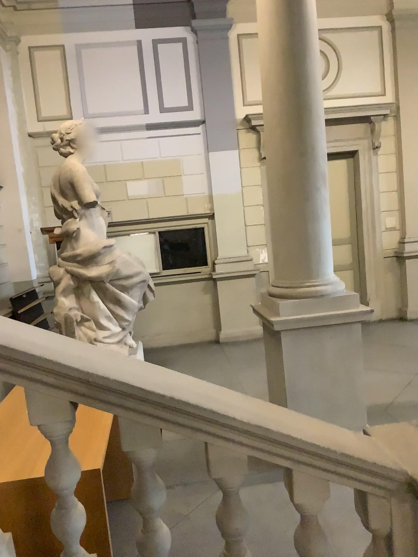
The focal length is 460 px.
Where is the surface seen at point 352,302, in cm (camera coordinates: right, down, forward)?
(125, 22, 405)

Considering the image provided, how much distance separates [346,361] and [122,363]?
3.02 metres

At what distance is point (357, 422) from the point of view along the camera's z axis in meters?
4.18

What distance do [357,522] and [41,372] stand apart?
222 centimetres

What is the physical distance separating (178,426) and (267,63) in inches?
133

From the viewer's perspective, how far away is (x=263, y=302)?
160 inches

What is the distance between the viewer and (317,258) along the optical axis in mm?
4059

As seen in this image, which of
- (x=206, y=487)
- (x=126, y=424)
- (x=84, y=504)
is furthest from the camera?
(x=206, y=487)

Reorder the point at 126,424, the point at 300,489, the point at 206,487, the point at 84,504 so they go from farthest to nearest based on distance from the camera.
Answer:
the point at 206,487 → the point at 84,504 → the point at 300,489 → the point at 126,424

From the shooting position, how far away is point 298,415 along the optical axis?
1614 millimetres

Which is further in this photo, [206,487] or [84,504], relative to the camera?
[206,487]

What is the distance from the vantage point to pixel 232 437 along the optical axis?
149cm

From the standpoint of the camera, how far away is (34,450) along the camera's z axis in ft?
8.02

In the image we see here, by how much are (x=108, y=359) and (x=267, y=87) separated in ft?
10.4

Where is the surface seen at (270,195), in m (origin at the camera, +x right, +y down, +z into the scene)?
(0.52, -0.71, 4.04)

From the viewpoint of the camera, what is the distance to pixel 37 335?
1.50 meters

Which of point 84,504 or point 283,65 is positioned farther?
point 283,65

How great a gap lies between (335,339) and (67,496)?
301 cm

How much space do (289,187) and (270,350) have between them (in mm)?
1425

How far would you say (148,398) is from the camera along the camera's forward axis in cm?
140

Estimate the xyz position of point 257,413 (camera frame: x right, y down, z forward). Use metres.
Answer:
(0.15, 0.45, 1.51)

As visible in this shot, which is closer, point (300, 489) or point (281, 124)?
point (300, 489)

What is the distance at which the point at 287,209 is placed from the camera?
4.05 m
